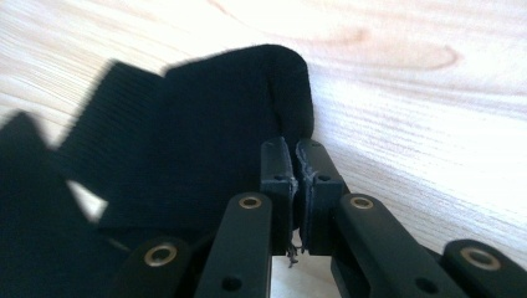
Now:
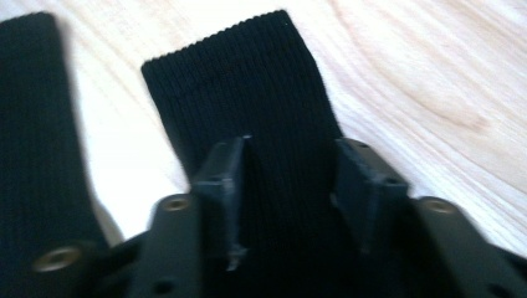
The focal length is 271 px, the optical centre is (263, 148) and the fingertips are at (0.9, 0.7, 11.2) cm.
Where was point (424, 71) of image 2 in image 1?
[302, 15]
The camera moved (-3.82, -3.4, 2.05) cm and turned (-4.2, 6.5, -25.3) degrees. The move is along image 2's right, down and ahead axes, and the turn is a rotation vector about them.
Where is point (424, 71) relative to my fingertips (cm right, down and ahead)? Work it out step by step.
Same point in image 1: (302, 15)
Lens distortion: small
Without the rotation = (302, 15) rotated by (4.2, -6.5, 25.3) degrees = (331, 17)
Disparity in x = 331 - 424 = -93 px
Pixels from centre = 331 - 263 = 68 px
Depth = (focal length · move right - pixels from centre · move ahead) / disparity = (271 · (-3.82) - 68 · 2.05) / (-93) = (-1035.22 - 139.4) / (-93) = -1174.62 / (-93) = 12.6 cm
Right of the camera = (x - centre x) · depth / focal length = (424 - 263) · 12.6 / 271 = 7.5 cm
Down from the camera = (y - centre y) · depth / focal length = (71 - 148) · 12.6 / 271 = -3.6 cm
Offset = (right, down, depth) - fingertips = (7.5, -3.6, 12.6) - (0.9, 0.7, 11.2) = (6.6, -4.3, 1.4) cm
Between the fingers? no
